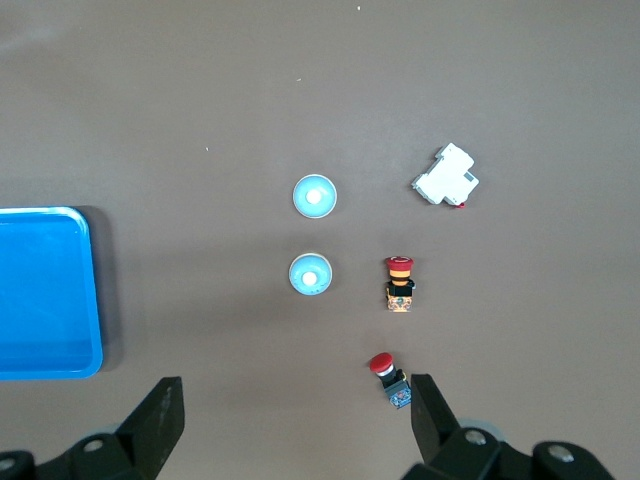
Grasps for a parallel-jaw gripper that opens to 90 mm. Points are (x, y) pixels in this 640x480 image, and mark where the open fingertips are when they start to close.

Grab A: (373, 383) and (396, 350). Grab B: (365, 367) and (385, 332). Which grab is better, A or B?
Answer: A

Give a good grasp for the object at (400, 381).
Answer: [[376, 386], [408, 368]]

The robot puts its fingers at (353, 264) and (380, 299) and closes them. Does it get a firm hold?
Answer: No

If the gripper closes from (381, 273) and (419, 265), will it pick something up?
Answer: Yes

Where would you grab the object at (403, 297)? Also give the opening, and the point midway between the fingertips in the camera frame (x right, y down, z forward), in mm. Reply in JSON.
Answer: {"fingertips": [[380, 282], [419, 282]], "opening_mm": 59, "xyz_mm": [116, 61, 577]}

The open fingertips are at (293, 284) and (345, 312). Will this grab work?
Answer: No

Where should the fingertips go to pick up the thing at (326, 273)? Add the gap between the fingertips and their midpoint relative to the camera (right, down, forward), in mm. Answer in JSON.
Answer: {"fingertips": [[284, 265], [336, 280]], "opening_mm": 81, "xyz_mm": [-17, 47, 579]}

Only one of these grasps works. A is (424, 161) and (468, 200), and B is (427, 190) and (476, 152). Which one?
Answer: A

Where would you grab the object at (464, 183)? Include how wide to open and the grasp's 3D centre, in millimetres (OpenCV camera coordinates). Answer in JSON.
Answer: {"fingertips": [[424, 161], [468, 200]], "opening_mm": 86, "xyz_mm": [179, -87, 555]}

